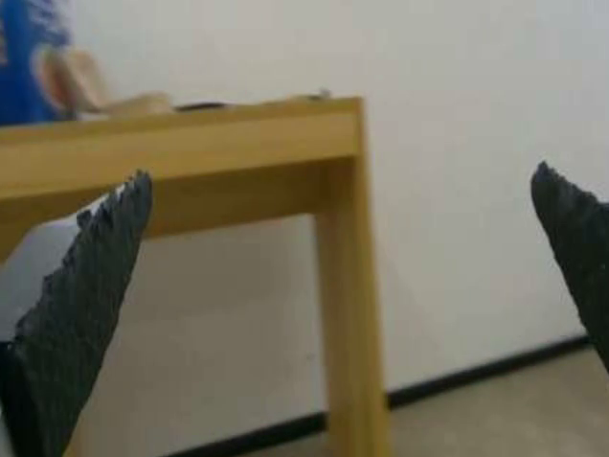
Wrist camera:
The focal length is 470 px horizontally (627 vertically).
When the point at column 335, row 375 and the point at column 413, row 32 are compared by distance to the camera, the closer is the point at column 335, row 375.
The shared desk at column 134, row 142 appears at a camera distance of 3.2 feet.
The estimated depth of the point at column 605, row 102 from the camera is 6.0 feet.
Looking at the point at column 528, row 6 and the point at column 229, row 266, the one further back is the point at column 528, row 6.
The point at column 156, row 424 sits 4.7 feet from the camera.
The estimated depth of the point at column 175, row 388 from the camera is 4.7 feet.
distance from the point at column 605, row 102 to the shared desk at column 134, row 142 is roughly 5.9 feet
